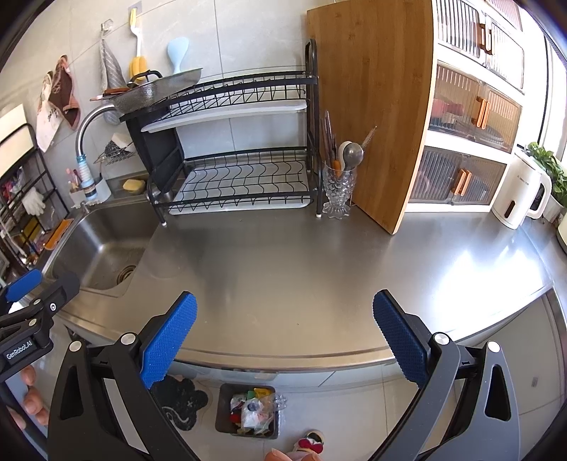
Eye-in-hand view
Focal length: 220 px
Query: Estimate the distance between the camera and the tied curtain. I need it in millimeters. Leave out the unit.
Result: Can't see any tied curtain.
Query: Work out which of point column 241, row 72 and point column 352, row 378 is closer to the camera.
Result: point column 241, row 72
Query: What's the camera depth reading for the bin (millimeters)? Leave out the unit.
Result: 544
